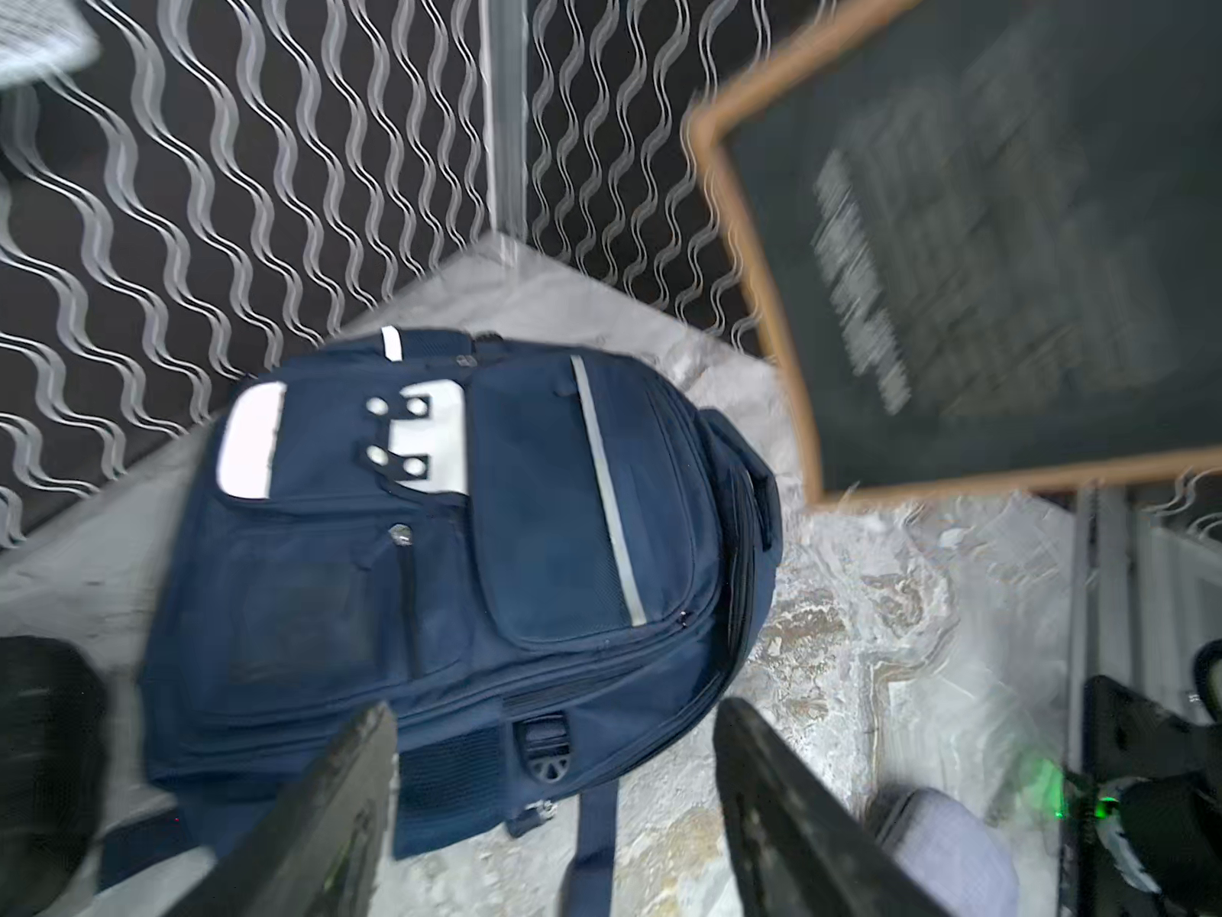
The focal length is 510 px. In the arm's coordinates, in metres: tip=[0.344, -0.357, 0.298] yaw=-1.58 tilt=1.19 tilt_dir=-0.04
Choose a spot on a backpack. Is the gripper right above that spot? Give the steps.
Backpack: at (480, 536)
Where the gripper would land: (534, 868)
Error right in the image ≈ -0.045 m
Error up in the image ≈ 0.173 m
Image right, in the arm's axes = (cos(yaw), sin(yaw)) = (cos(-1.58), sin(-1.58)) = (-0.009, -1.000)
Image up, in the arm's axes = (-sin(yaw), cos(yaw)) = (1.000, -0.009)
Move = error right * image right + error up * image up = -0.045 * (-0.009, -1.000) + 0.173 * (1.000, -0.009) = (0.173, 0.043) m
Target = tip + move = (0.344, -0.357) + (0.173, 0.043) = (0.517, -0.314) m
Length of the move = sqrt(0.173^2 + 0.043^2) = 0.178 m
Lined up (within 0.02 m)? 0.178 >= 0.02, so no
